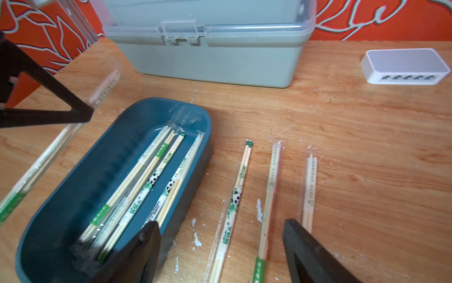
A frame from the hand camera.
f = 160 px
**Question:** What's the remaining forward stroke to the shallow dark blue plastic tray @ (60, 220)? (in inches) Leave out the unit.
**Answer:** 3.1

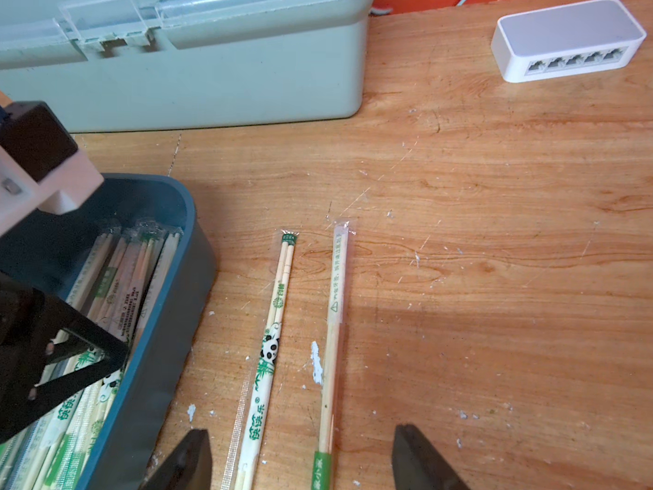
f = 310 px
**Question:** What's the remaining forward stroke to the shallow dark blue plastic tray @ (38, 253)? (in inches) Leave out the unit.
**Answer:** 6.9

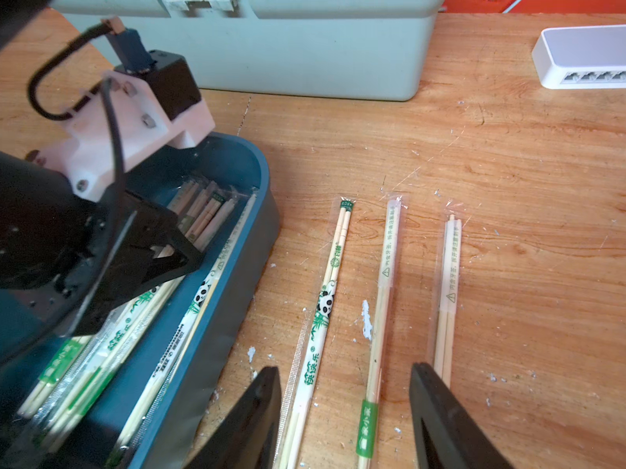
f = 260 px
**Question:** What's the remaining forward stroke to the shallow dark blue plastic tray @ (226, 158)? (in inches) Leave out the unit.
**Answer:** 6.7

